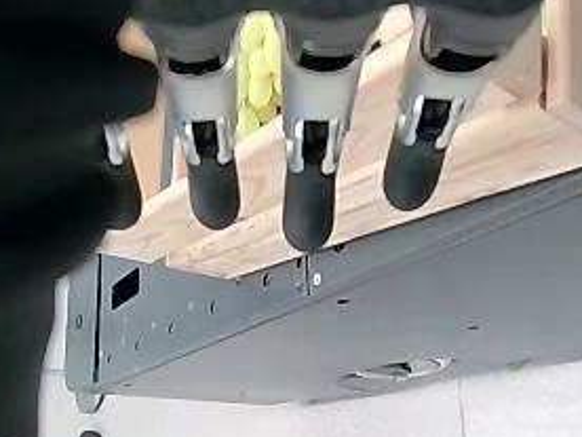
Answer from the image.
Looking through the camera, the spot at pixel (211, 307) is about 0.530 m away.
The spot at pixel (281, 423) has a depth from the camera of 0.868 m.
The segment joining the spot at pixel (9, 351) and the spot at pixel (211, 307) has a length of 0.473 m.
